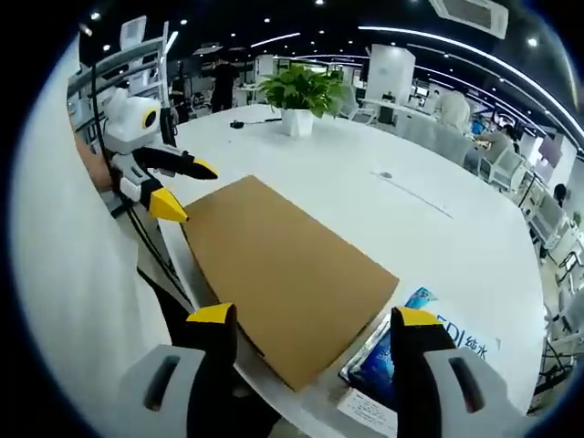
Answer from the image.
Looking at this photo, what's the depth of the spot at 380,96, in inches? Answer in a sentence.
The spot at 380,96 is at a depth of 160.8 in.

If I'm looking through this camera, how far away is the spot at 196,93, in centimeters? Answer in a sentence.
The estimated depth of the spot at 196,93 from the camera is 367.8 cm.

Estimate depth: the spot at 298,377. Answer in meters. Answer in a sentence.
Looking through the camera, the spot at 298,377 is about 0.117 m away.

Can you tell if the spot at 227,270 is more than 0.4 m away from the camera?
no

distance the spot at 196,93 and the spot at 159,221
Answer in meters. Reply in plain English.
Straight-line distance, the spot at 196,93 to the spot at 159,221: 5.445 m.

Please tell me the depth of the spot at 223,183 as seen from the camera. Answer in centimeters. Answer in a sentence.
Measured from the camera, the spot at 223,183 is 49.0 cm away.

